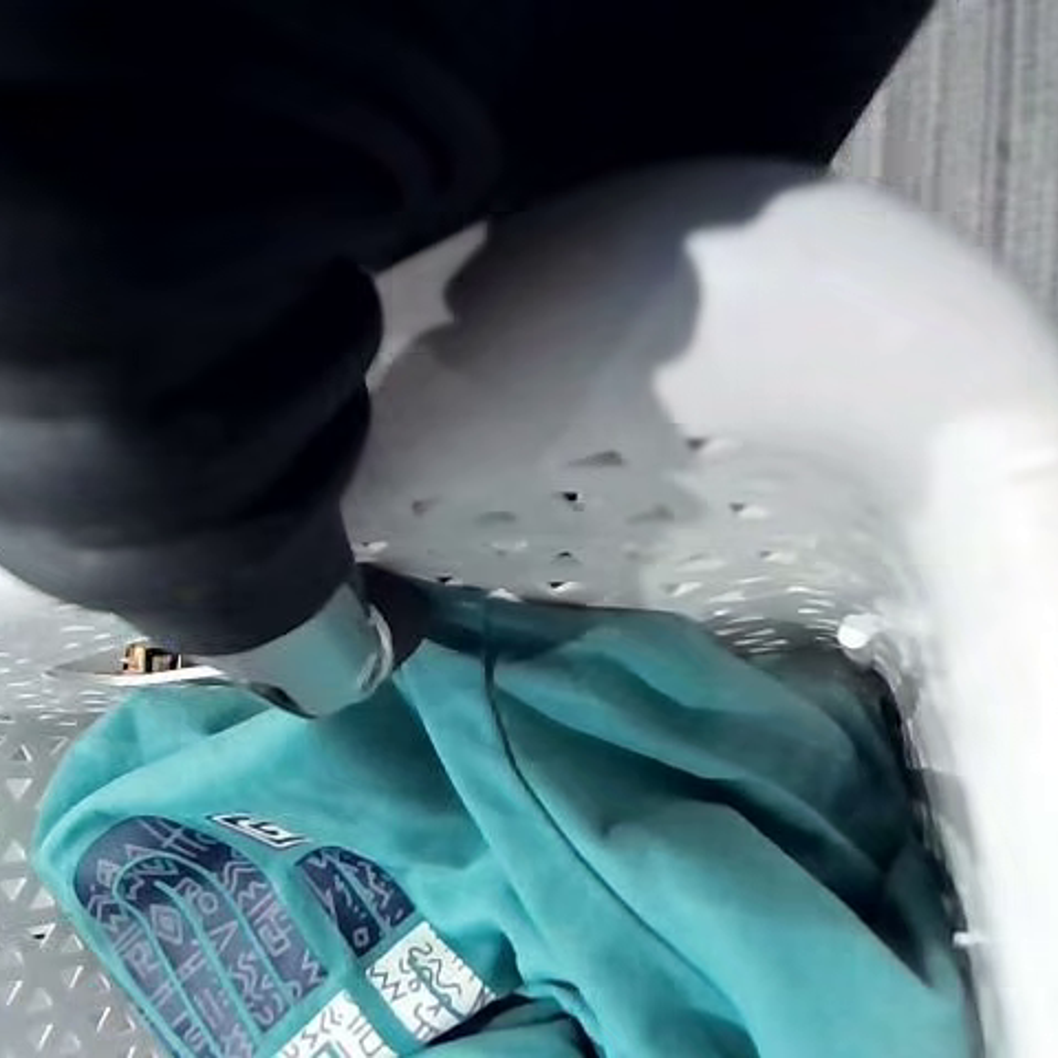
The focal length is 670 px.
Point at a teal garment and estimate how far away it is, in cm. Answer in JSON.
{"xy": [594, 836], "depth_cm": 12.7}
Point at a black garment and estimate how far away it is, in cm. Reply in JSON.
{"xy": [115, 219], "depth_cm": 3.6}
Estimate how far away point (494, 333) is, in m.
0.064
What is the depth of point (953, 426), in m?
0.061
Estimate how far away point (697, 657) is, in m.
0.142
